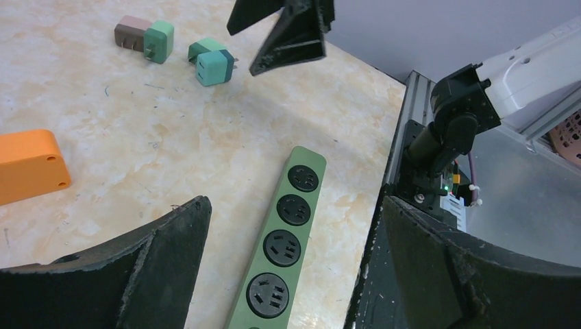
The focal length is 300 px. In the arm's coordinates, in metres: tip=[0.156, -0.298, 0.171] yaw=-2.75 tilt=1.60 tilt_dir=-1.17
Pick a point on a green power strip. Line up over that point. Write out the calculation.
Green power strip: pixel (284, 247)
Going straight down, the gripper lands at: (247, 289)
Error right in the image ≈ 0.029 m
Error up in the image ≈ 0.042 m
Image right, in the arm's axes = (cos(yaw), sin(yaw)) = (cos(-2.75), sin(-2.75)) = (-0.924, -0.382)
Image up, in the arm's axes = (-sin(yaw), cos(yaw)) = (0.382, -0.924)
Move = error right × image right + error up × image up = 0.029 × (-0.924, -0.382) + 0.042 × (0.382, -0.924) = (-0.011, -0.050) m
New position = tip + move = (0.156, -0.298) + (-0.011, -0.050) = (0.145, -0.348) m
Distance to move = √((-0.011)² + (-0.050)²) = 0.051 m
Lined up already (within 0.02 m)? 0.051 ≥ 0.02, so no
